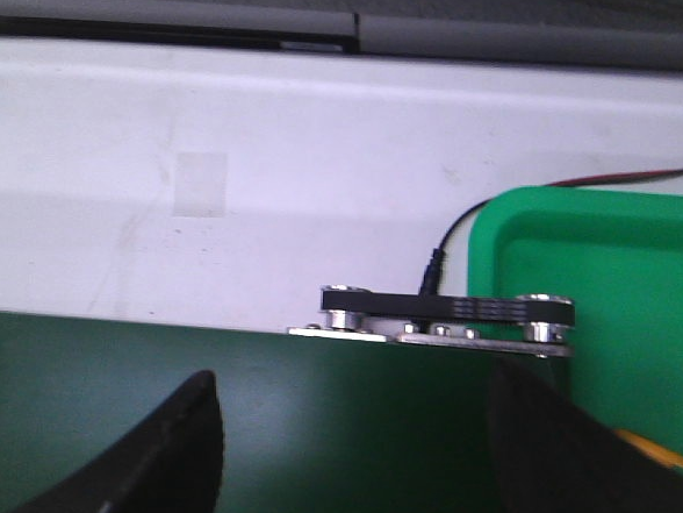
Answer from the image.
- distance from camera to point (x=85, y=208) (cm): 33.6
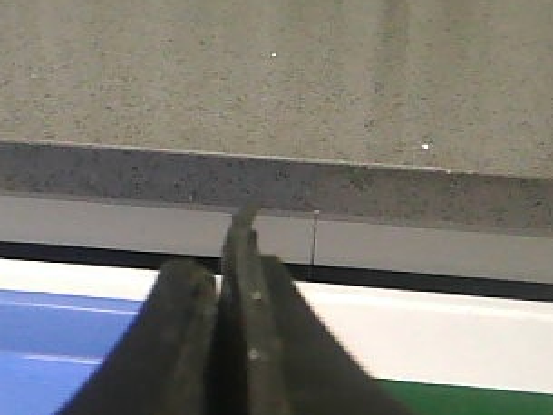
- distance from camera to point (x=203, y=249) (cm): 63.6
